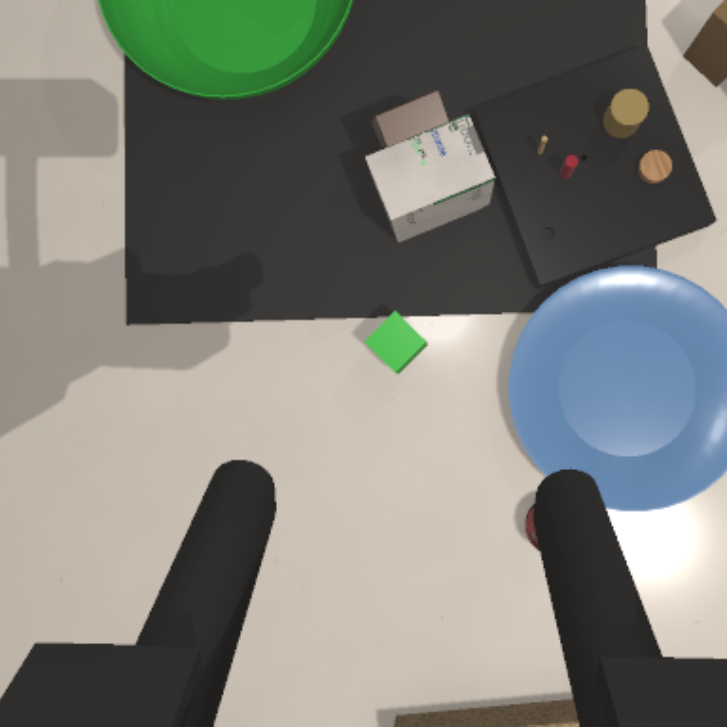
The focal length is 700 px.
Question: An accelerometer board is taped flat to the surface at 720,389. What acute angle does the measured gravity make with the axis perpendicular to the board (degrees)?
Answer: 21 deg

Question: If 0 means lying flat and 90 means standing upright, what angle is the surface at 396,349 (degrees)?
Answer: 1 deg

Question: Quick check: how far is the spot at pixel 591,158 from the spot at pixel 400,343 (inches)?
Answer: 8 inches

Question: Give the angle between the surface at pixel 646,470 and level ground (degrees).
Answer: 23 deg

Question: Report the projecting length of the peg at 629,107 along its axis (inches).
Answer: 1 inch

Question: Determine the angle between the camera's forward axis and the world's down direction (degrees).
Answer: 7 deg

